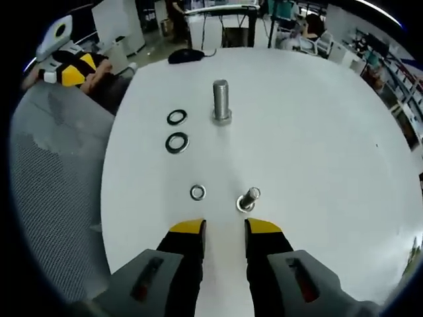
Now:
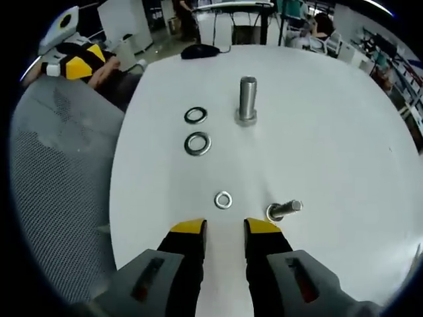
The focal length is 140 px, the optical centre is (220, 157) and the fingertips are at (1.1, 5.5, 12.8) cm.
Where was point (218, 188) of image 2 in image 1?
[194, 181]
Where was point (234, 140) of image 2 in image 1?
[211, 139]
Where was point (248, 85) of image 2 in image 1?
[220, 88]
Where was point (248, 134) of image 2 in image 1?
[223, 132]
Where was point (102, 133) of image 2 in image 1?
[93, 136]
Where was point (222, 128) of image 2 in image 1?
[200, 128]
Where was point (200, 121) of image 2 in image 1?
[180, 123]
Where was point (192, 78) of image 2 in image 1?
[176, 82]
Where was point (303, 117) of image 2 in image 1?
[280, 116]
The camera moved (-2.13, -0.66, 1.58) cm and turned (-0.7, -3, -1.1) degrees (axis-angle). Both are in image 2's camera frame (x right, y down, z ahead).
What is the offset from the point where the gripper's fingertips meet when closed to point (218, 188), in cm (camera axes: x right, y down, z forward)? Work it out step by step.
Match in image 1: (194, 181)
Lens distortion: small
Corrected for the turn = (194, 181) rotated by (0.7, 3, 1.1) degrees = (201, 179)
Shift in x = 201 - 218 = -17 px
Pixels from centre = 201 - 220 = -19 px
Depth = (focal length × move right - pixels from centre × move ahead) / shift = (140 × (-2.13) - (-19) × 1.58) / (-17) = (-298.2 - (-30.02)) / (-17) = -268.18 / (-17) = 15.8 cm
Right of the camera = (x - centre x) × depth / focal length = (218 - 220) × 15.8 / 140 = -0.2 cm
Down from the camera = (y - centre y) × depth / focal length = (188 - 157) × 15.8 / 140 = 3.5 cm
From the fingertips = (right, down, depth) - fingertips = (-0.2, 3.5, 15.8) - (1.1, 5.5, 12.8) = (-1.3, -2.0, 3.0) cm
Is that point where the fingertips would close? no
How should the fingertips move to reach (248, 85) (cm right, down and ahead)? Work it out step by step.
Match in image 1: (220, 88)
Lens distortion: too large to triangulate
Estimated depth ≈ 13.5 cm
Right of the camera ≈ 3.0 cm
Down from the camera ≈ -7.8 cm
From the fingertips = (right, down, depth) - fingertips = (3.0, -7.8, 13.5) - (1.1, 5.5, 12.8) = (1.9, -13.3, 0.7) cm
Is that point where the fingertips would close? no
